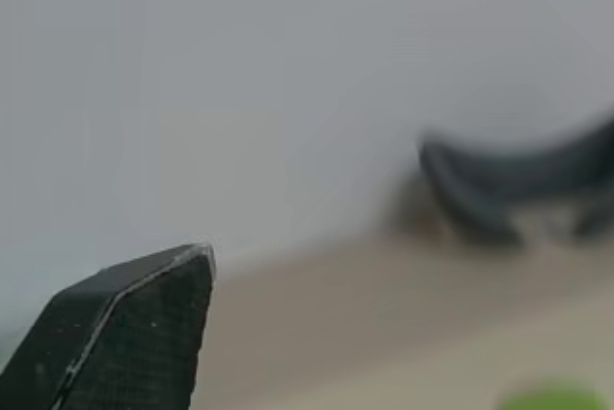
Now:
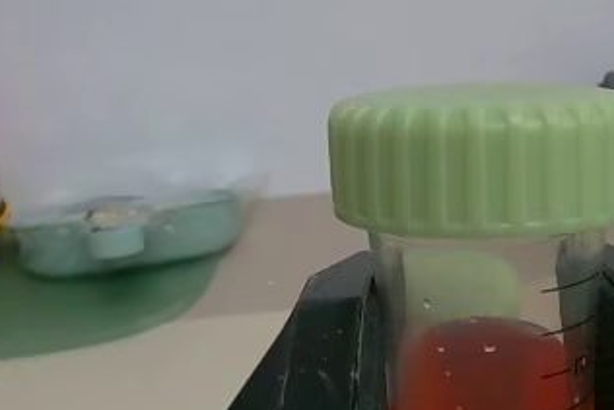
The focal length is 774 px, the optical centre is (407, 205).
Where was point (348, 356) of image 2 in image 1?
on the gripper
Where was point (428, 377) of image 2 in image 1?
out of view
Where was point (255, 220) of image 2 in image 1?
hidden
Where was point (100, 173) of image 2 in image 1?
out of view
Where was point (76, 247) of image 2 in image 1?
out of view
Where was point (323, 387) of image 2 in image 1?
on the gripper
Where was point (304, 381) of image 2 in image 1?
on the gripper
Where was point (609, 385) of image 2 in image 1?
on the gripper
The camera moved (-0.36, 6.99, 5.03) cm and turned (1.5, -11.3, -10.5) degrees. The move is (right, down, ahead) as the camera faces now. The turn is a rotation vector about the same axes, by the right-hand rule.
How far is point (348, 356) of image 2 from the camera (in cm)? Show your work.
Match in image 1: it moves with the camera, so can't triangulate
Depth by eye ≈ 7.1 cm
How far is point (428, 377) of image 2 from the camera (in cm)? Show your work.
Match in image 1: out of view, so can't triangulate
Depth by eye ≈ 8.2 cm
